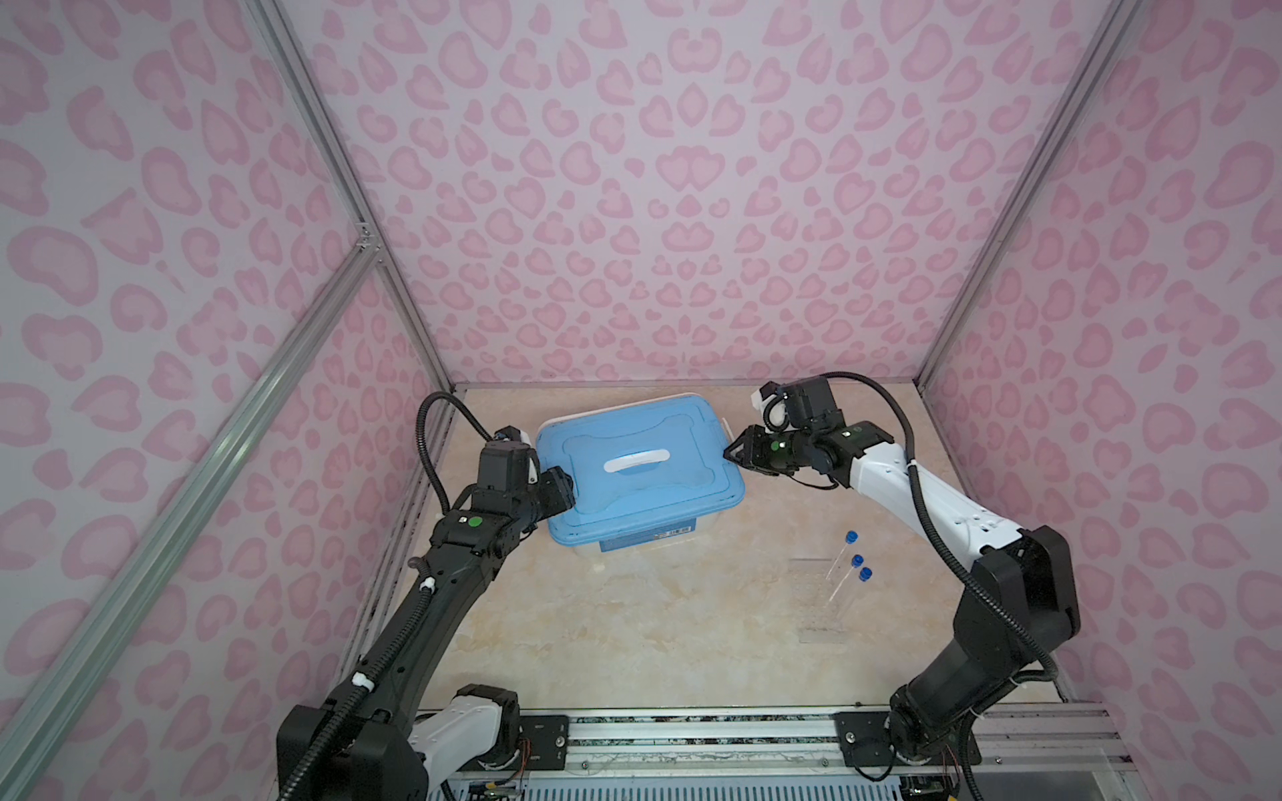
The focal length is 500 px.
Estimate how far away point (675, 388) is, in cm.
122.4
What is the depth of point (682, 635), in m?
0.853
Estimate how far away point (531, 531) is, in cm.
70.6
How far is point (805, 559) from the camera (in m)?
0.950
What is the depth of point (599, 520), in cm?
79.5
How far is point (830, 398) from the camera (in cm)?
68.2
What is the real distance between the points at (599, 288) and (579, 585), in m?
0.608
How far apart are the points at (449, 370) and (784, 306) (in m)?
0.819
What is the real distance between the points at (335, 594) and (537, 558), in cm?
34.4
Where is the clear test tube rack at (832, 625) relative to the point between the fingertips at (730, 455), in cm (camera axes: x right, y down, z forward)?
17.4, 29.1, -0.8
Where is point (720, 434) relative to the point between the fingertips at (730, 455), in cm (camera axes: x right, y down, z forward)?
-1.0, -3.6, 5.3
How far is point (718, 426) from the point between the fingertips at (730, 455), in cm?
7.6
